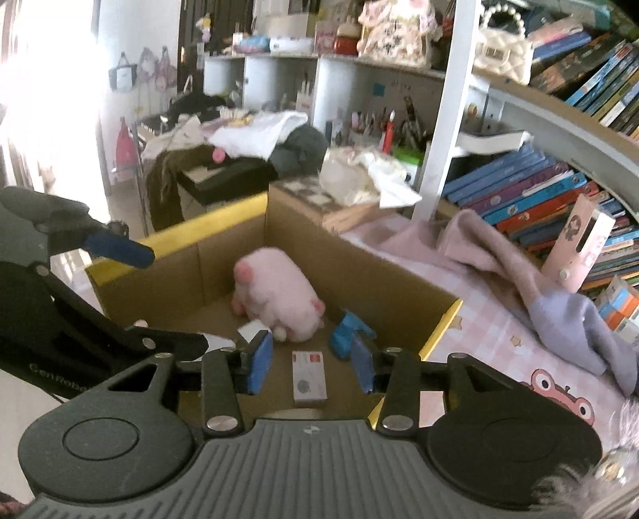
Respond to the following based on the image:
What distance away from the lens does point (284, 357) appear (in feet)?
0.970

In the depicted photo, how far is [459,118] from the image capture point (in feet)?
1.395

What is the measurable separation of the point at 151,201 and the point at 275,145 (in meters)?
0.360

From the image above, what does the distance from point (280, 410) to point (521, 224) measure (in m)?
0.531

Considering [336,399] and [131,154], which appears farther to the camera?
[131,154]

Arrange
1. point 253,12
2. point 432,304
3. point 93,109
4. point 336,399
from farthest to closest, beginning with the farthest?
point 93,109 → point 253,12 → point 336,399 → point 432,304

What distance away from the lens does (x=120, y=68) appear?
1557mm

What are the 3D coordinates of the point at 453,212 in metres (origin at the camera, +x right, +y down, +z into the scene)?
(0.289, -0.110, 0.545)

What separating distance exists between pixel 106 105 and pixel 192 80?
29.17 inches

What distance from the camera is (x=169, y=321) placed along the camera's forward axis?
0.995 feet

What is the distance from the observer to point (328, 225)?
0.472 m

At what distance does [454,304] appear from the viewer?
0.221 meters

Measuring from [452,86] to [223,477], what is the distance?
0.560 metres

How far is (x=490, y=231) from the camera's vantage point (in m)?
0.417

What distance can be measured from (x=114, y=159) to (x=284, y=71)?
182.5 cm

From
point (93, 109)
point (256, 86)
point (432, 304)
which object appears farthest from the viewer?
point (93, 109)

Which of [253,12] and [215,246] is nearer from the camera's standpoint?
[215,246]

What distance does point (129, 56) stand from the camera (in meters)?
1.560

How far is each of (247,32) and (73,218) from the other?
1.537m

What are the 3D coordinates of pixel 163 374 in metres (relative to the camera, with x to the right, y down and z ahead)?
(-0.041, 0.030, 0.073)

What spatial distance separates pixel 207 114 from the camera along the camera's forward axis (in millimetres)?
775

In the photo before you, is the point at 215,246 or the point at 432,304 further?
the point at 215,246

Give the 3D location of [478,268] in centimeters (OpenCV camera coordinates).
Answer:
(26.4, 0.3, 41.6)
